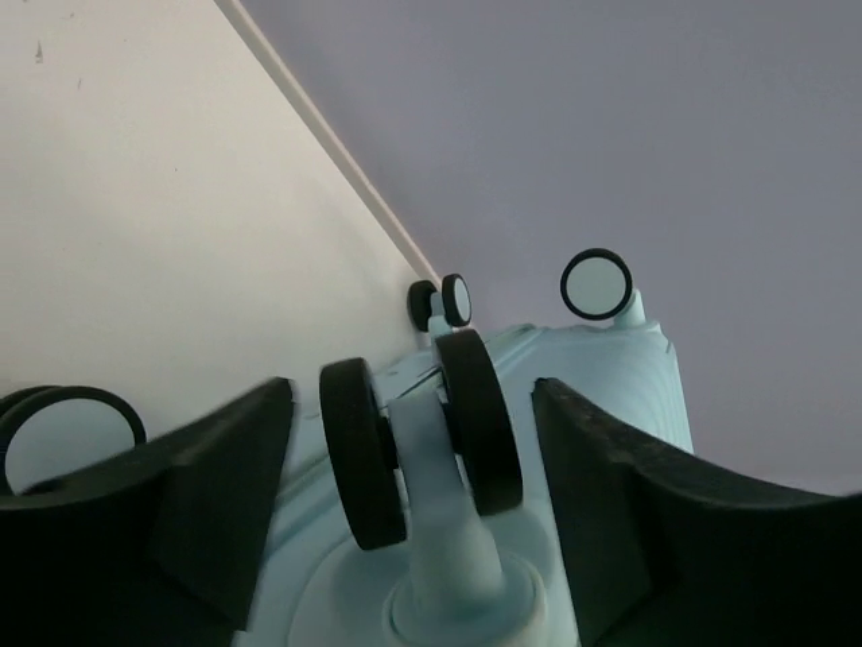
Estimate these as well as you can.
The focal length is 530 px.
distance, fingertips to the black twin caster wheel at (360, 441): 39 mm.
